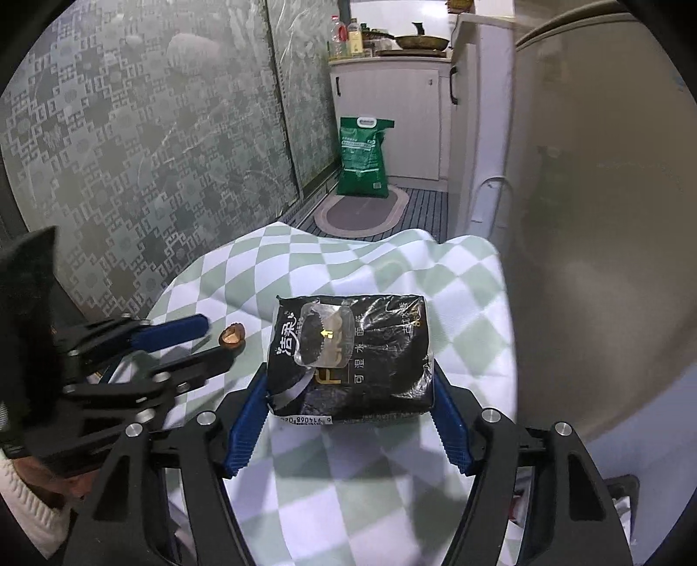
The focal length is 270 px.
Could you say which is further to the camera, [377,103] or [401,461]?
[377,103]

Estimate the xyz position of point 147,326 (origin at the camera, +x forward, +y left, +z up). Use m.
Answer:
(0.147, 0.140, -0.022)

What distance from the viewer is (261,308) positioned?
0.628 ft

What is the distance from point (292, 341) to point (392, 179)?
4.653ft

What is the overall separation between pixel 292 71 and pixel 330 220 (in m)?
0.703

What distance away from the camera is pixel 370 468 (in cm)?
11.3

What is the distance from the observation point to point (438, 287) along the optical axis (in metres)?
0.172

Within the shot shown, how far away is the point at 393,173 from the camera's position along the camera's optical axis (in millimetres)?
1318

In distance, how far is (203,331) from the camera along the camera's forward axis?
17.0 centimetres

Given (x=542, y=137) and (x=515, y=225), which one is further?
(x=515, y=225)

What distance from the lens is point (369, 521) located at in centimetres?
9.0

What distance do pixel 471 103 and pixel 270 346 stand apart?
48.4 centimetres

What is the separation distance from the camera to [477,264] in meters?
0.186

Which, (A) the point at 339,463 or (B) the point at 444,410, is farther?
(A) the point at 339,463

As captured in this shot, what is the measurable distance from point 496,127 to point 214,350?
499 millimetres

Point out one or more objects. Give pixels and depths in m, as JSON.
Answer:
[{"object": "black tissue pack", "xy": [350, 356], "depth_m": 0.099}]

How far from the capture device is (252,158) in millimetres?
733

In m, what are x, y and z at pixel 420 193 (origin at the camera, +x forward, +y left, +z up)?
(1.288, -0.376, 0.523)
